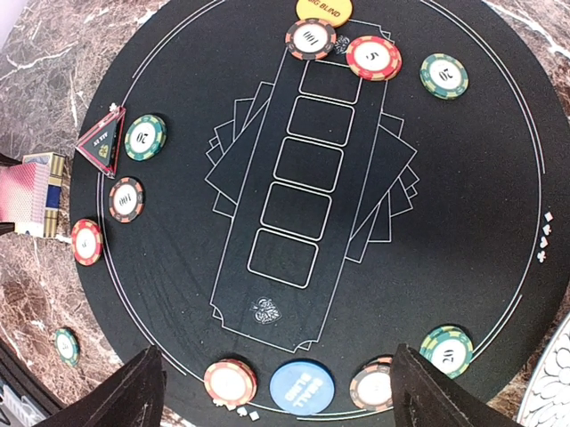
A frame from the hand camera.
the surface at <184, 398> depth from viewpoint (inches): 8.9
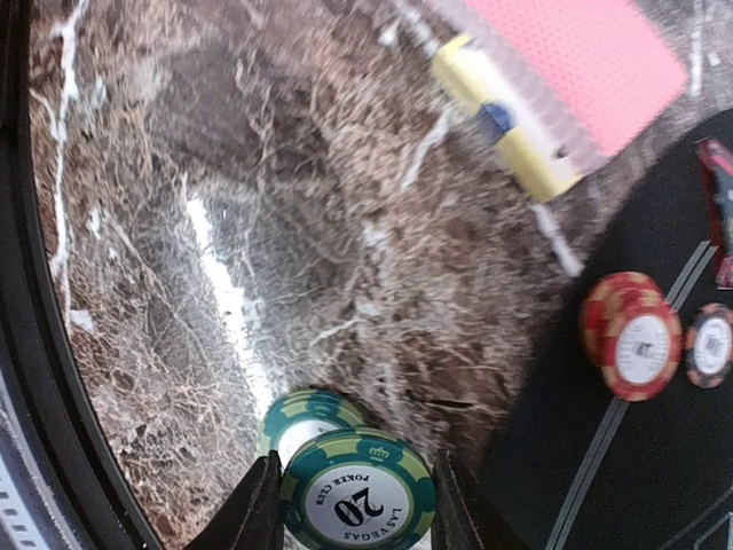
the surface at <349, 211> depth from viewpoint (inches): 5.4
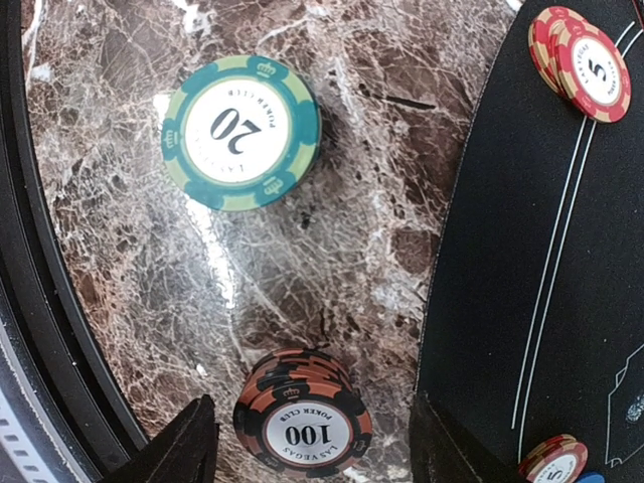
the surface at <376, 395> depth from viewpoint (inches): 4.6
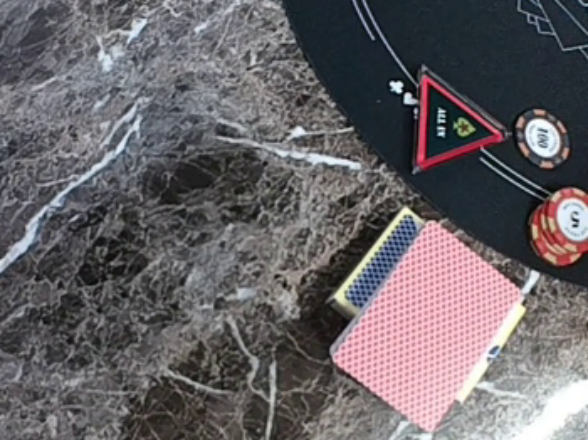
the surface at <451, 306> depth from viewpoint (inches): 11.1
